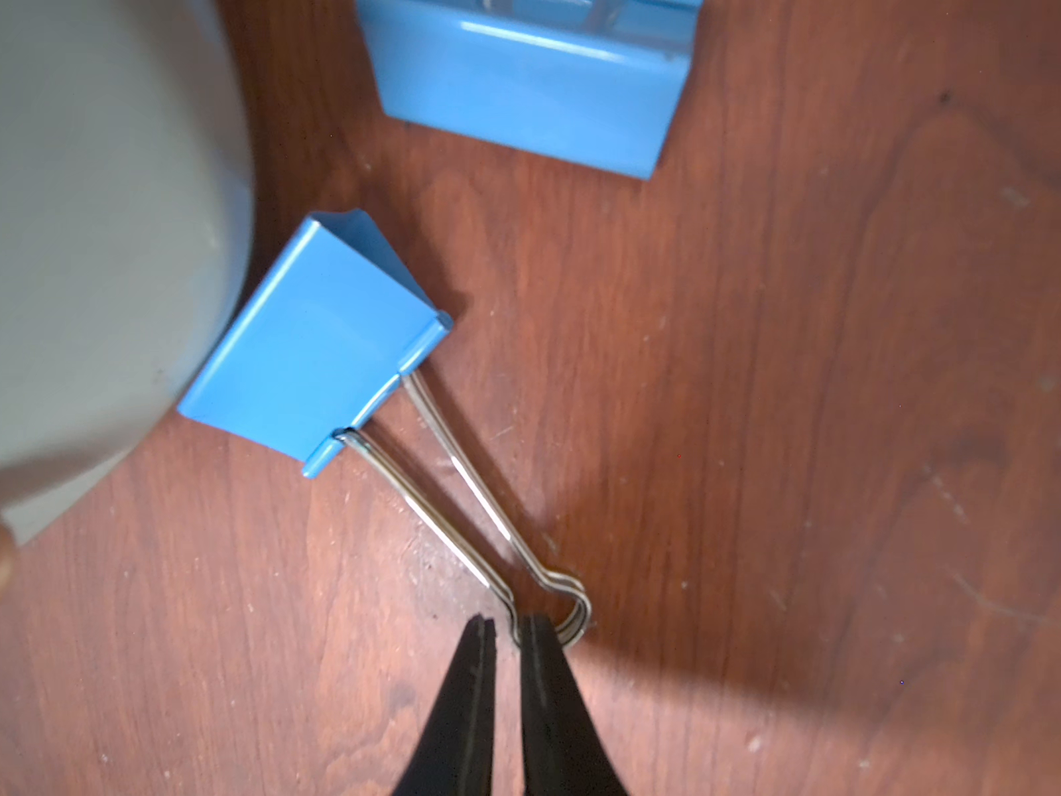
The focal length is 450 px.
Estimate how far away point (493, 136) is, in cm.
7.9
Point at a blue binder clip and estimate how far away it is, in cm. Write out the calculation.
Pixel: (556, 78)
Edges: (378, 89), (682, 89)
Size in pixels = 682 − 378 = 304 px
Real size ≈ 5.0 cm
Depth = focal length × real size / size in pixels = 450 × 5.0 / 304 = 7.4 cm
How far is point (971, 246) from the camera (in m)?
0.072
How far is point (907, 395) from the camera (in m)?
0.078
